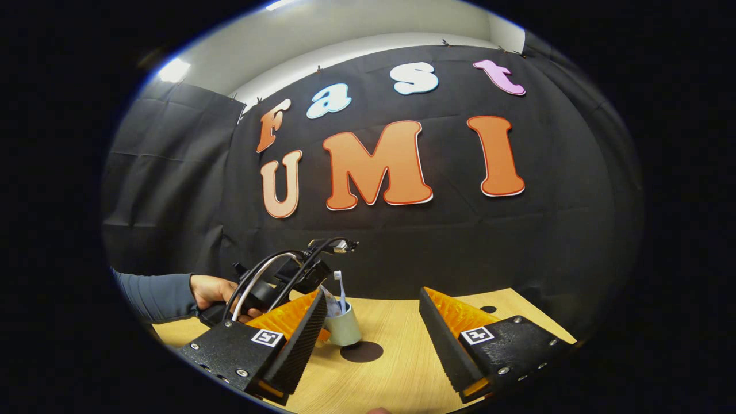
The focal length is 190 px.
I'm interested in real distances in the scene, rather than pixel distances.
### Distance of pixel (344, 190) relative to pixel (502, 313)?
About 64.8cm, straight-line.

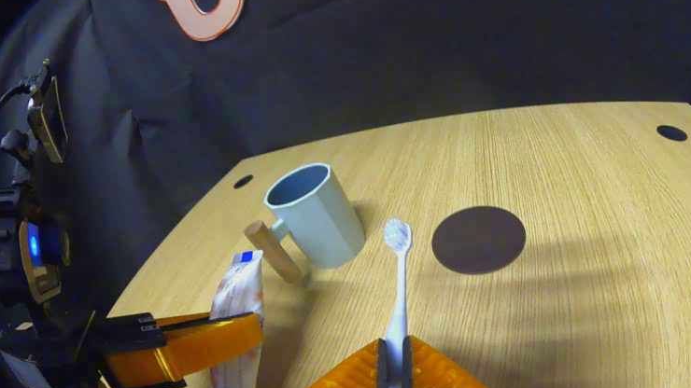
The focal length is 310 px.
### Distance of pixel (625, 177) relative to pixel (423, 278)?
About 25.6cm, straight-line.

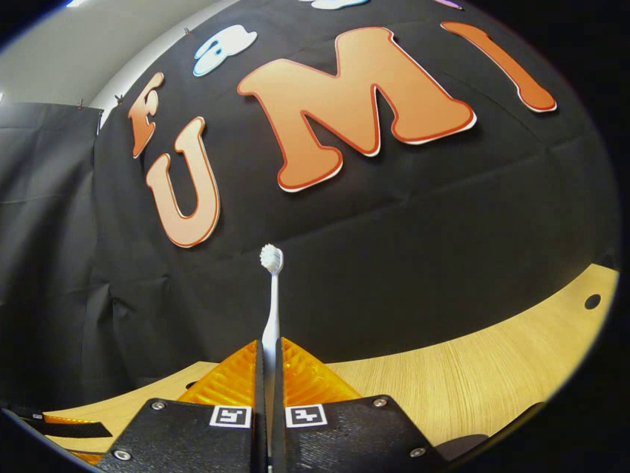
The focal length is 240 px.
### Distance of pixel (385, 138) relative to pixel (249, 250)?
About 32.8cm, straight-line.

